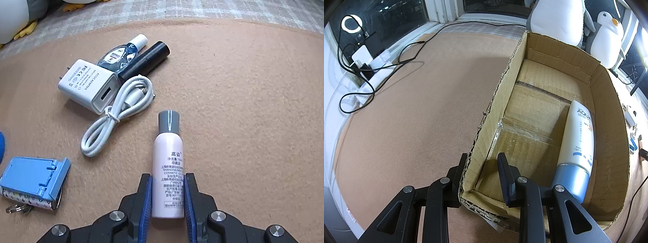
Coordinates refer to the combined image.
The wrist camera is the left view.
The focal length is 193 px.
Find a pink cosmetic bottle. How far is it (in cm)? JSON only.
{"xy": [169, 171], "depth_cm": 10.9}
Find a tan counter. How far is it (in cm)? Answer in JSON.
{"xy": [275, 100], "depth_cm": 14.5}
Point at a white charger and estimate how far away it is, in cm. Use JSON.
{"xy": [87, 86], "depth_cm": 14.2}
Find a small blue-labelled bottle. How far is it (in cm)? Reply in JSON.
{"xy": [123, 53], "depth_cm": 16.0}
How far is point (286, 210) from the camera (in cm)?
11.0
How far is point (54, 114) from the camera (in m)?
0.164
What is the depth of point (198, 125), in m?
0.144
